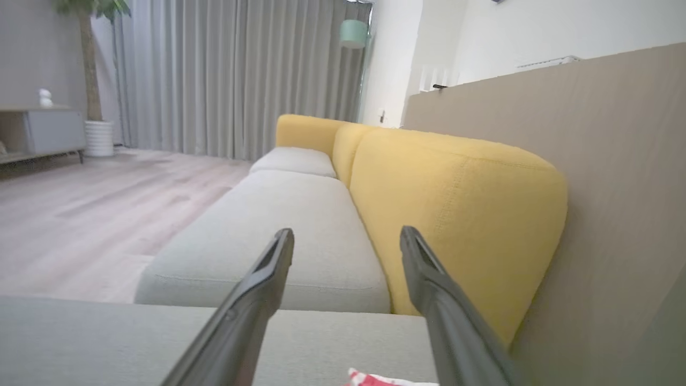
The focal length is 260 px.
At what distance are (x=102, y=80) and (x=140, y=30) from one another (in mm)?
719

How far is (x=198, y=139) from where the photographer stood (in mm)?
3298

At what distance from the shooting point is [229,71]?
3.103 meters

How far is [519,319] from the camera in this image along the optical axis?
605mm

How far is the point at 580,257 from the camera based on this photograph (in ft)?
1.738

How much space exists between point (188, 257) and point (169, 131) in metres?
3.397

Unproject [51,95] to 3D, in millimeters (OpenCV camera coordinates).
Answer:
(-2611, -1069, 2212)

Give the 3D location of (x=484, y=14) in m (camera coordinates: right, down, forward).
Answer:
(0.735, -1.042, 1.337)

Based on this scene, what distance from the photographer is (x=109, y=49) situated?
2.816 m

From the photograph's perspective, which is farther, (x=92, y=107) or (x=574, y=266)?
(x=92, y=107)

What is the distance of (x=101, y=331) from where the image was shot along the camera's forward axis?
0.334 meters

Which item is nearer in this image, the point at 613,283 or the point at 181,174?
the point at 613,283

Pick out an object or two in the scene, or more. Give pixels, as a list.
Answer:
- garment (375, 379)

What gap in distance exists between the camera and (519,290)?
572mm

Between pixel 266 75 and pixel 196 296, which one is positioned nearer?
pixel 196 296

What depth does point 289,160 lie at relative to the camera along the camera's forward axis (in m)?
1.897

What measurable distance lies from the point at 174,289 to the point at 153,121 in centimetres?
353.9

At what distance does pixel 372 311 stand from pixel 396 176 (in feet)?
1.236
